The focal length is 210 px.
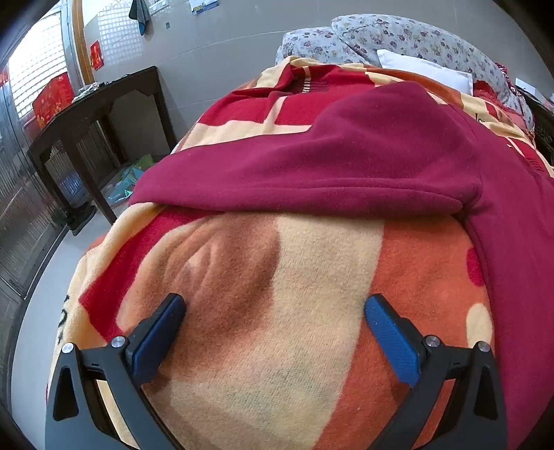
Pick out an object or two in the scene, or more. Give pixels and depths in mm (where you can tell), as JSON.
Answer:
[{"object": "dark wooden table", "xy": [94, 114]}, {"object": "maroon fleece garment", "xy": [364, 163], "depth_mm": 128}]

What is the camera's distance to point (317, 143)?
0.137 meters

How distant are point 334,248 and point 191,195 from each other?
105 millimetres

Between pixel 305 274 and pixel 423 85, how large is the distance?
1.601ft

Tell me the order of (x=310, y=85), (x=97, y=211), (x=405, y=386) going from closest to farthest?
(x=405, y=386), (x=310, y=85), (x=97, y=211)

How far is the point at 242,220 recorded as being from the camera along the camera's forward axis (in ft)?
0.391

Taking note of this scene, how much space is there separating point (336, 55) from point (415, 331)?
86.1 centimetres

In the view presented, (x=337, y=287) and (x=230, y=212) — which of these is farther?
(x=230, y=212)

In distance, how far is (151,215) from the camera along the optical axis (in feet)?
0.509

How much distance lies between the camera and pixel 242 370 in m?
0.075

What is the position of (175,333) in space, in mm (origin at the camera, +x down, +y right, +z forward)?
(47, -48, 84)

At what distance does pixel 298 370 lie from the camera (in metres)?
0.075

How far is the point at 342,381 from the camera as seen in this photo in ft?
0.236

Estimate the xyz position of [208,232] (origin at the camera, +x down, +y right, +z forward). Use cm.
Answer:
(0.0, -4.0, 12.4)

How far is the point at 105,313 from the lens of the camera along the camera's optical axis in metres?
0.096

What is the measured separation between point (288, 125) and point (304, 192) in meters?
0.116

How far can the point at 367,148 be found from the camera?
0.130 meters

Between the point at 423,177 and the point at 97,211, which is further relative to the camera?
the point at 97,211
